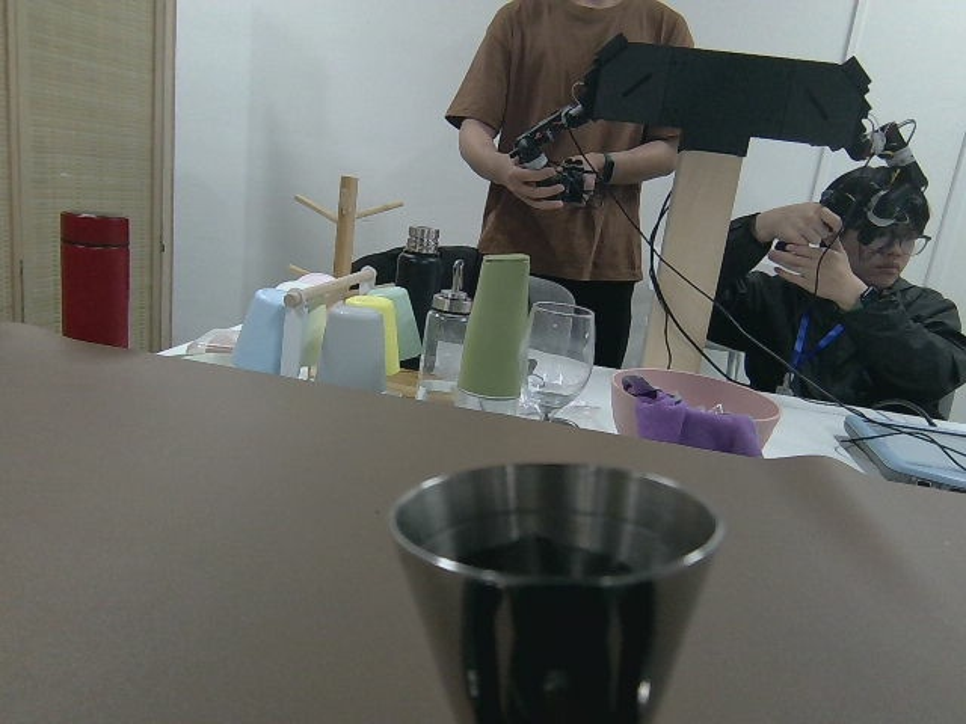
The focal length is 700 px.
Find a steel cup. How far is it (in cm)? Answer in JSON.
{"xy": [554, 590], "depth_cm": 16.2}
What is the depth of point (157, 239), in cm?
181.1
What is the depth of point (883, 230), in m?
1.31
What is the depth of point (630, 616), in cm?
16.8
